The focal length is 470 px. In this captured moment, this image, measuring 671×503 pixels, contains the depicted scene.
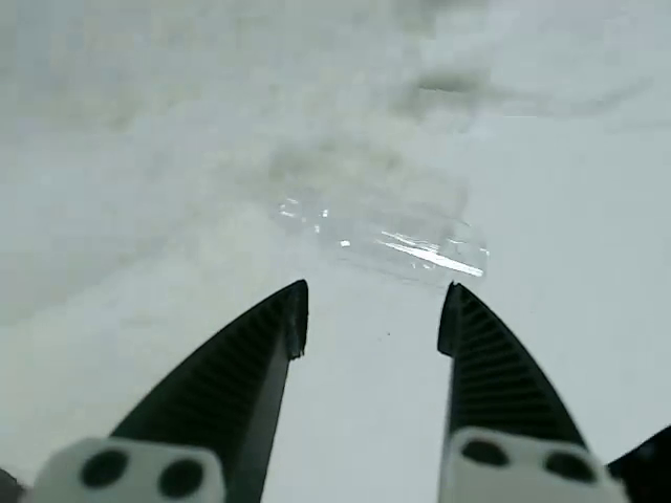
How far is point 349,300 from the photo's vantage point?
290mm

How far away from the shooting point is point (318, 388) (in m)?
0.31

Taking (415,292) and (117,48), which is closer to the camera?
(117,48)

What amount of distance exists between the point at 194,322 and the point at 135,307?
32 mm

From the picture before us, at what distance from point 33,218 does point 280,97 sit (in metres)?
0.13

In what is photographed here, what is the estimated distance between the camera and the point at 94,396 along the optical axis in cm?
26.3

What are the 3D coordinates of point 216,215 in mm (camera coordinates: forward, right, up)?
(242, -58, 15)

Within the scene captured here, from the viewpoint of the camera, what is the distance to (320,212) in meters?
0.26

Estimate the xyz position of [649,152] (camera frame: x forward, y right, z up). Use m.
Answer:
(0.316, 0.212, 0.061)

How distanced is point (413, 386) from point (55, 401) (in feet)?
0.73

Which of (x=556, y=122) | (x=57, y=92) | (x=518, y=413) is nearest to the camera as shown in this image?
(x=518, y=413)

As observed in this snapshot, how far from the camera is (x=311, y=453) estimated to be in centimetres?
33.5

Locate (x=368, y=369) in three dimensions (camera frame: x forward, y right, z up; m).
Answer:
(0.318, 0.026, -0.083)

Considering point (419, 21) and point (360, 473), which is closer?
point (419, 21)

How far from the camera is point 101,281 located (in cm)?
23.7

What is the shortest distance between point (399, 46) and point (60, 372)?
0.24 metres

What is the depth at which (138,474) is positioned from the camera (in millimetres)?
72

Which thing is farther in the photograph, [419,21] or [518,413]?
[419,21]

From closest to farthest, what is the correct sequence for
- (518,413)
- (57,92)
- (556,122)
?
(518,413) < (57,92) < (556,122)

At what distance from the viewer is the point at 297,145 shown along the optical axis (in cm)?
24.0

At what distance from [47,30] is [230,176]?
94 millimetres

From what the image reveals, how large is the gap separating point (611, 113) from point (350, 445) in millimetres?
280

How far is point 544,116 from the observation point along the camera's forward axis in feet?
0.91
